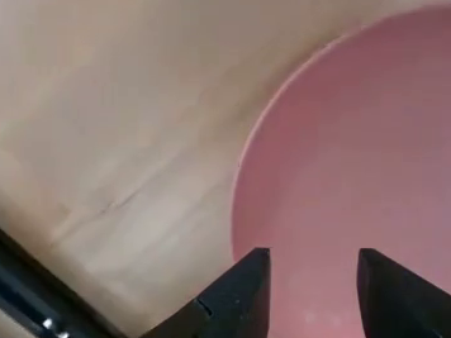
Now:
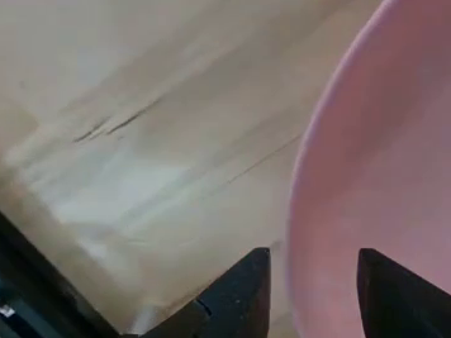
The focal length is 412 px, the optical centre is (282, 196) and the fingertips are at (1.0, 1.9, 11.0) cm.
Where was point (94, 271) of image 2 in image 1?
[117, 302]
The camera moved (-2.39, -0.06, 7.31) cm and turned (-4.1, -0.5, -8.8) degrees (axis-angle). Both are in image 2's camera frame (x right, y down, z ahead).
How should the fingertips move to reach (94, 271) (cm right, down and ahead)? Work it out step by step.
In image 1: (117, 302)
Lens distortion: small
Without the rotation = (117, 302) rotated by (4.1, 0.5, 8.8) degrees = (112, 245)
Disparity in y = 245 - 271 = -26 px
Pixels from centre = 245 - 196 = 49 px
Depth = (focal length * move down - pixels from centre * move ahead) / disparity = (412 * (-0.06) - 49 * 7.31) / (-26) = (-24.72 - 358.19) / (-26) = -382.91 / (-26) = 14.7 cm
Right of the camera = (x - centre x) * depth / focal length = (94 - 282) * 14.7 / 412 = -6.7 cm
Down from the camera = (y - centre y) * depth / focal length = (271 - 196) * 14.7 / 412 = 2.7 cm
From the fingertips = (right, down, depth) - fingertips = (-6.7, 2.7, 14.7) - (1.0, 1.9, 11.0) = (-7.7, 0.8, 3.7) cm
If I closed now, would that point be between the fingertips? no
